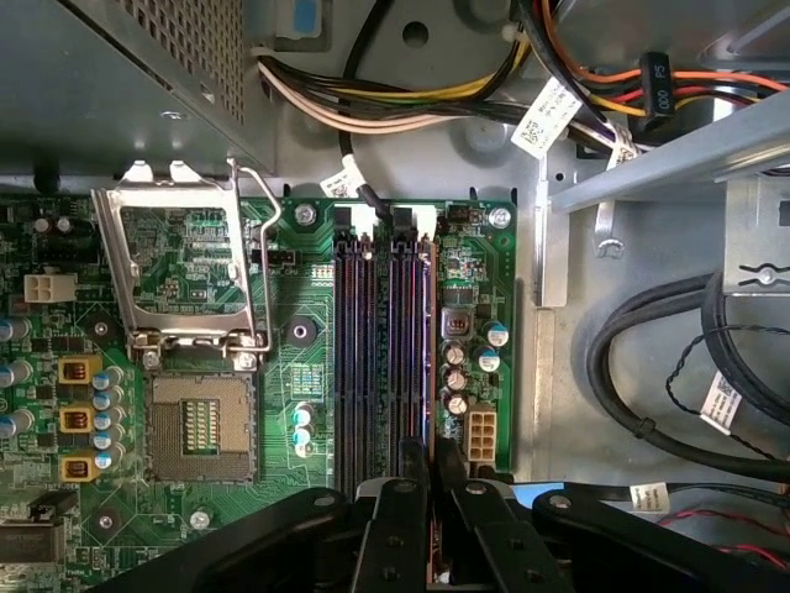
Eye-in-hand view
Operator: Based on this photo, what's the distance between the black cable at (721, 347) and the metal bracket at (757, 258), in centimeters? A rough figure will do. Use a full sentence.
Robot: A straight line from the black cable at (721, 347) to the metal bracket at (757, 258) would be 4 centimetres long.
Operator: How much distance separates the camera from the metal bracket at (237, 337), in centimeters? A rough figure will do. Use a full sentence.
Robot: In camera coordinates, the metal bracket at (237, 337) has a depth of 18 centimetres.
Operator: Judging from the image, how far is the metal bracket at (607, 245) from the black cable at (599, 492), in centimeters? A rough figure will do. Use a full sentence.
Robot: The metal bracket at (607, 245) and the black cable at (599, 492) sit about 10 centimetres from each other.
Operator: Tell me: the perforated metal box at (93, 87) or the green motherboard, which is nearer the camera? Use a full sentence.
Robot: Depth-wise, of the perforated metal box at (93, 87) and the green motherboard, the nearer is the perforated metal box.
